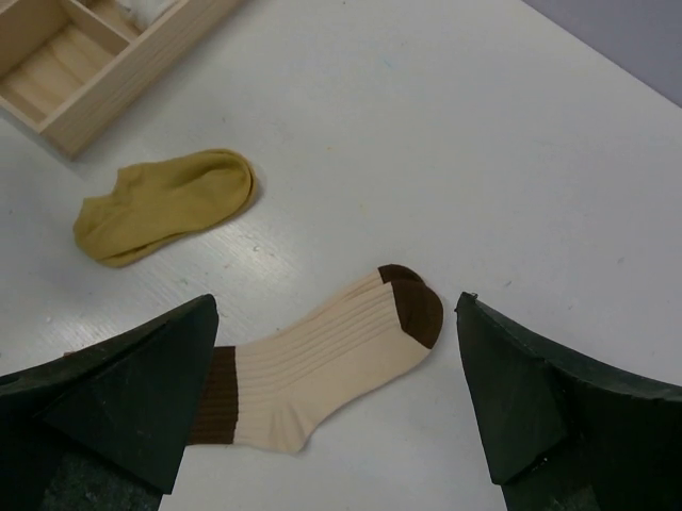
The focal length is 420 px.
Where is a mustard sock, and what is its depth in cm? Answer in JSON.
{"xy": [162, 201], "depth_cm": 37.2}
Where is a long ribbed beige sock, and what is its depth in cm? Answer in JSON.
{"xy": [273, 388], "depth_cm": 35.0}
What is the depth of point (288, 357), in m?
0.358
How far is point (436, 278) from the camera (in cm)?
38.6
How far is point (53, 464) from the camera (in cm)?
6.9
